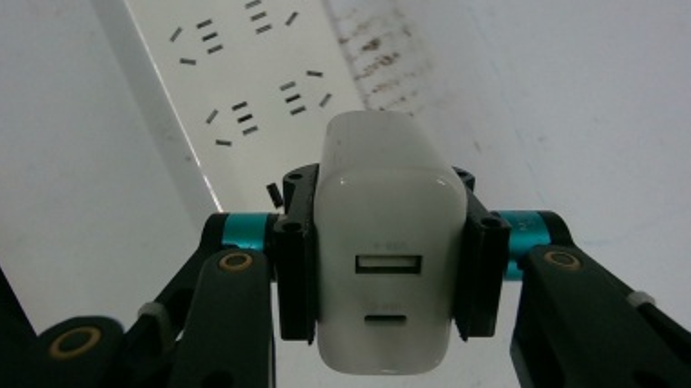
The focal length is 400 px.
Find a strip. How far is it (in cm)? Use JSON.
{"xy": [222, 57], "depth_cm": 18.9}
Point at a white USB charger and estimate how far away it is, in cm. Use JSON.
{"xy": [387, 263], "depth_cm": 8.2}
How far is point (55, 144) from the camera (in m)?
0.216
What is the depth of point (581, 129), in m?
0.231
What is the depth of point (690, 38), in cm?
22.9
